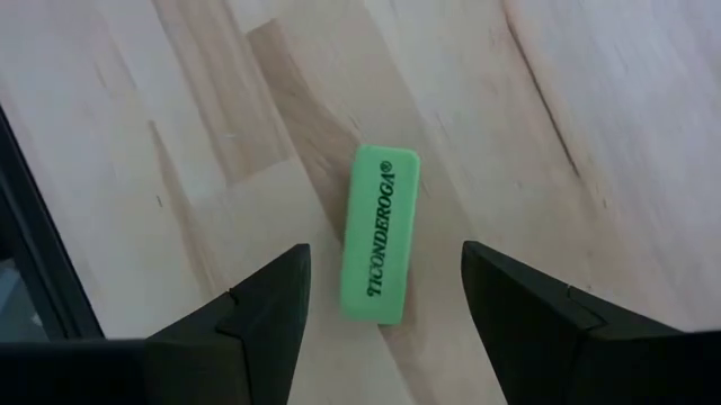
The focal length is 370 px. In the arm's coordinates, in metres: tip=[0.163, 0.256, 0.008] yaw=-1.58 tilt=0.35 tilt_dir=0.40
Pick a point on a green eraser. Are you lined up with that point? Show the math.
Green eraser: at (386, 167)
Going straight down, the gripper lands at: (394, 258)
Error right in the image ≈ -0.003 m
Error up in the image ≈ 0.028 m
Image right, in the arm's axes = (cos(yaw), sin(yaw)) = (cos(-1.58), sin(-1.58)) = (-0.009, -1.000)
Image up, in the arm's axes = (-sin(yaw), cos(yaw)) = (1.000, -0.009)
Move = error right · image right + error up · image up = -0.003 · (-0.009, -1.000) + 0.028 · (1.000, -0.009) = (0.028, 0.003) m
New position = tip + move = (0.163, 0.256) + (0.028, 0.003) = (0.191, 0.259) m
Distance to move = √(0.028² + 0.003²) = 0.028 m
Lined up (within 0.02 m)? 0.028 ≥ 0.02, so no
